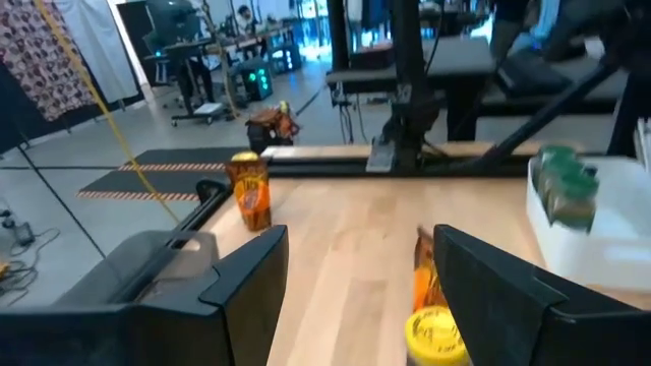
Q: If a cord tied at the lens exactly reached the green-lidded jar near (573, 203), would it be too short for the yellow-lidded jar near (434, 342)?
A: no
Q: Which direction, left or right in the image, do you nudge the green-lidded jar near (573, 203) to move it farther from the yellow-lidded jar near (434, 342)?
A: right
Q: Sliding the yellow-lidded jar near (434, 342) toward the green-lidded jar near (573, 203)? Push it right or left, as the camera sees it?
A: right
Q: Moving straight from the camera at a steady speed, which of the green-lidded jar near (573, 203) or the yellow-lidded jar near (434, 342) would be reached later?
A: the green-lidded jar
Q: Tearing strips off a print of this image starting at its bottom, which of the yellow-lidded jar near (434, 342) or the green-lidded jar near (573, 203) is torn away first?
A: the yellow-lidded jar
